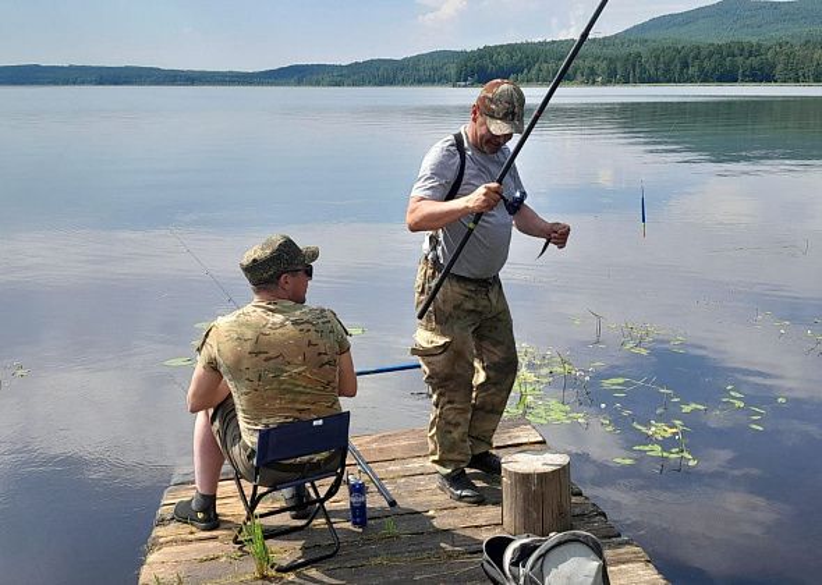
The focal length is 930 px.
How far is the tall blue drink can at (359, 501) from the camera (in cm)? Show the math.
Edges: (356, 475), (359, 528)
Physical size ≈ 26.7 cm
Size in pixels = √((359 - 356)² + (528 - 475)²) = 53 px
Depth = focal length · physical size / size in pixels = 930 · 26.7 / 53 = 468.5 cm
